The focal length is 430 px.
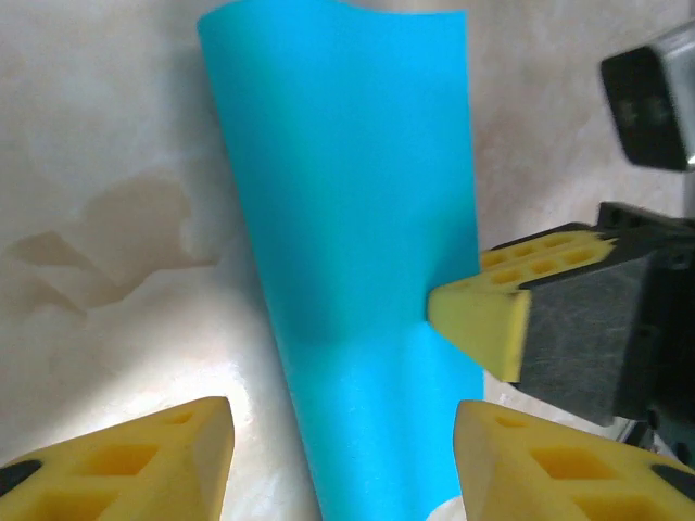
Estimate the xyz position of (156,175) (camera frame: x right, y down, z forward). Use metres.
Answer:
(-0.046, -0.023, 0.108)

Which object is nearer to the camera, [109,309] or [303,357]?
[109,309]

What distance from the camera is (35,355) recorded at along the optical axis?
9.4 centimetres

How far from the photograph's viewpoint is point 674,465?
0.065 meters

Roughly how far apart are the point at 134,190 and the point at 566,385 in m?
0.140

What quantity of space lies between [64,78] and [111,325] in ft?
0.187

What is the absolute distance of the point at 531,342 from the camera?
5.23 inches

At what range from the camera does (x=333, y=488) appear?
0.475 ft

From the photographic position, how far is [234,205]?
4.82 inches

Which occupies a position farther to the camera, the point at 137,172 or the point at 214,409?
the point at 137,172

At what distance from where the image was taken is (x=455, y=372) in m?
0.170

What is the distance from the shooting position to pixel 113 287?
103 mm

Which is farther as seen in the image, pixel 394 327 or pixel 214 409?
pixel 394 327

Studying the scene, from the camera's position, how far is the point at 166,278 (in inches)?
4.39

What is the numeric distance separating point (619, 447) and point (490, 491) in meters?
0.022

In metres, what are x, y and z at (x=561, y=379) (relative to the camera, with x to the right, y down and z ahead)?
(0.071, 0.037, 0.136)

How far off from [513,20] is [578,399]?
0.185 metres
